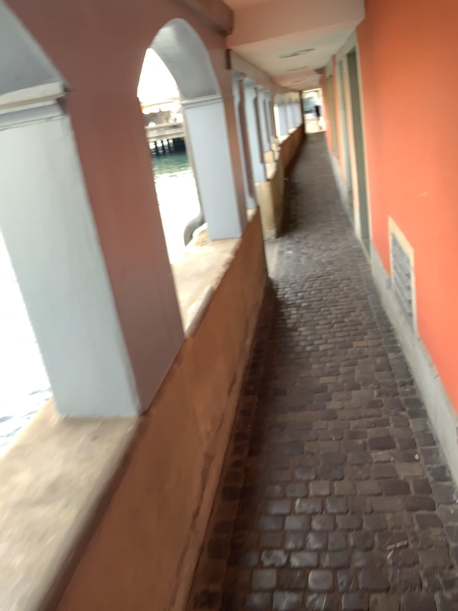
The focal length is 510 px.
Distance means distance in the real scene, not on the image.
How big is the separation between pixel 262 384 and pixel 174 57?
196cm

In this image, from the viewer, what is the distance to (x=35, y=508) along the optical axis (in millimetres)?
1229

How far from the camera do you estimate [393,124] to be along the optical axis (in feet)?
9.02

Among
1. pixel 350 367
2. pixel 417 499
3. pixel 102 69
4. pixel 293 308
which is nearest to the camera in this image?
pixel 102 69

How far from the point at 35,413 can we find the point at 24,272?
0.48m

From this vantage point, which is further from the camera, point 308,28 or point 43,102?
point 308,28

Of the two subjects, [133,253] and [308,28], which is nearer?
[133,253]

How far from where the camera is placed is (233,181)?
12.0 feet

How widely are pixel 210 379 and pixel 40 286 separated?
1.09 meters

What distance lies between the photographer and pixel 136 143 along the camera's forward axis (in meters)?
1.63

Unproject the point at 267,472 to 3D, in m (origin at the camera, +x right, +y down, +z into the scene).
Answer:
(0.18, 0.79, 2.33)

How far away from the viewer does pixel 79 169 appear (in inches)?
52.8

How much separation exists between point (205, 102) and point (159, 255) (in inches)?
74.2

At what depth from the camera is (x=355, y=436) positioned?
2447 millimetres

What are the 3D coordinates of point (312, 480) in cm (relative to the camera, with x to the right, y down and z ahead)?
(37, 78, 222)

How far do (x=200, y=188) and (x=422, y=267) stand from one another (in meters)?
1.82

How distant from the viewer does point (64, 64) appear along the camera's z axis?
49.8 inches

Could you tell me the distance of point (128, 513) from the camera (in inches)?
53.0

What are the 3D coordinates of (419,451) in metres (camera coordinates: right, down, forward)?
(0.85, 0.68, 2.28)

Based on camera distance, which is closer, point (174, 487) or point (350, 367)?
point (174, 487)

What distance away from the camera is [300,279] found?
4852 mm

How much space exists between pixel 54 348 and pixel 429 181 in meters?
1.57

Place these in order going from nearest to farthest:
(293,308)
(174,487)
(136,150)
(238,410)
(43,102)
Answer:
(43,102) → (136,150) → (174,487) → (238,410) → (293,308)
